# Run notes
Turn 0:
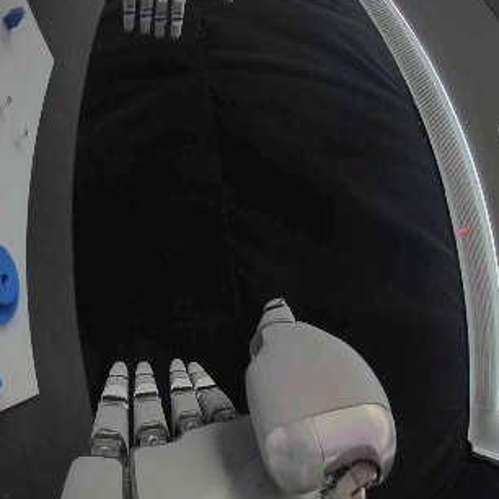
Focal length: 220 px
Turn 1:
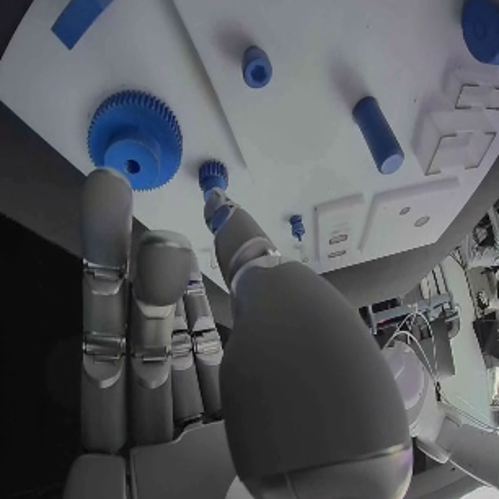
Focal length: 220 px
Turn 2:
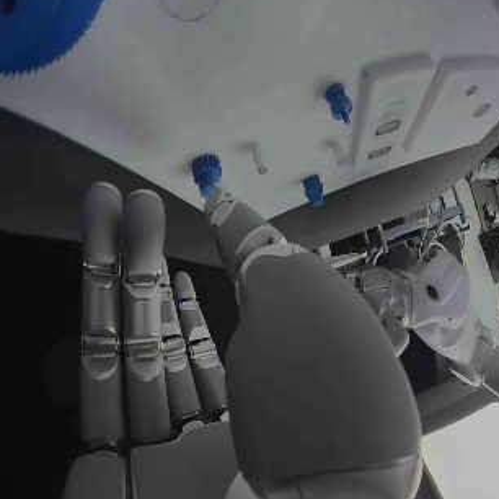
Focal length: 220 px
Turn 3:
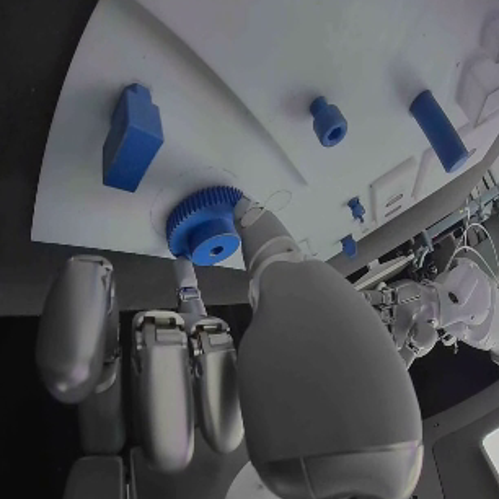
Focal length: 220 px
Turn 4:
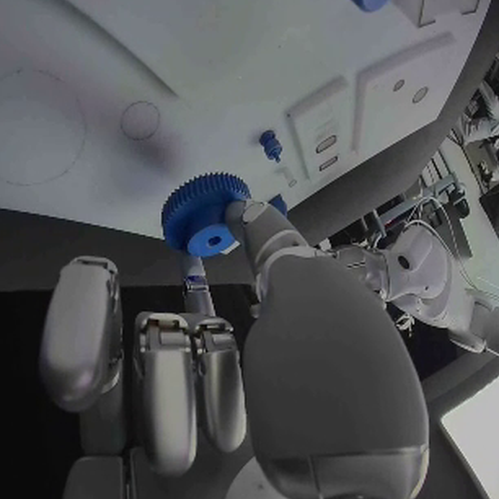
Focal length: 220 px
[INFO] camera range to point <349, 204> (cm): 46.3
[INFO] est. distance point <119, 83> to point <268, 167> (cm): 15.1
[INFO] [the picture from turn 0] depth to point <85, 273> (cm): 29.1
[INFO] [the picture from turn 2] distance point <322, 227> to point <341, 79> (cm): 34.7
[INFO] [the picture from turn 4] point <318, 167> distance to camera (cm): 24.0
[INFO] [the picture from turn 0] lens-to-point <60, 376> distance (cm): 20.4
